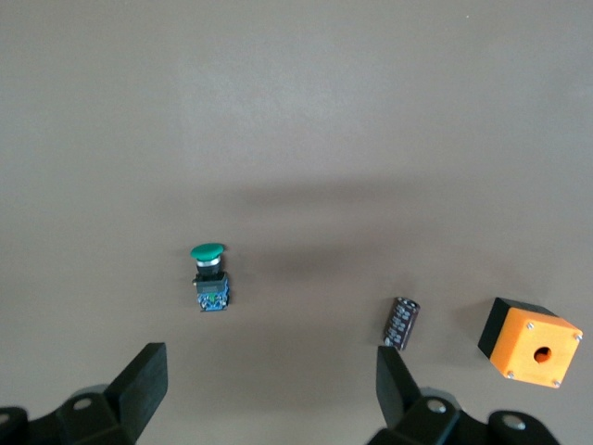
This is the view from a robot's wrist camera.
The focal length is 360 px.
Does the surface at column 45, row 93 or the surface at column 188, row 346 sit farther from the camera? Answer: the surface at column 188, row 346
Which one is deeper in the image, the surface at column 397, row 383 or the surface at column 434, row 96? Answer: the surface at column 434, row 96
Guess how far the surface at column 384, row 43 is from the lens. Answer: 15.6 in
